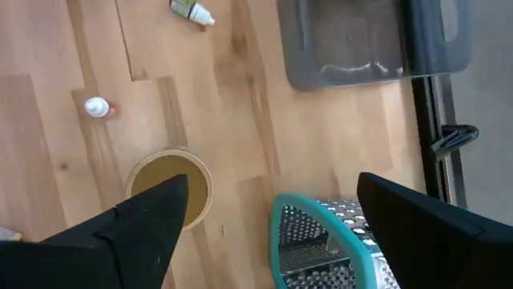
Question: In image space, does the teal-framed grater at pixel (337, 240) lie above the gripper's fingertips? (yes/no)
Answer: no

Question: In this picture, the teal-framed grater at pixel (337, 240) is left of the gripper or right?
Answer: right

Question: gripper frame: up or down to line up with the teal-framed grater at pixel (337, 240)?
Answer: down

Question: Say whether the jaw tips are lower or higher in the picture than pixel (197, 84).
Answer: lower

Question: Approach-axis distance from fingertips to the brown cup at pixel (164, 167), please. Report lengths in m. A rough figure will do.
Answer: 0.07 meters

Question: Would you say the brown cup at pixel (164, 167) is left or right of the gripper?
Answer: left

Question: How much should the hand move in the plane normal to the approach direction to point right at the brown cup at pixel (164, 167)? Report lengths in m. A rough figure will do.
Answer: left: 0.07 meters, down: 0.02 meters

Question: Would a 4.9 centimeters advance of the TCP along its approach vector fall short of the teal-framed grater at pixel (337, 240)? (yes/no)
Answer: yes

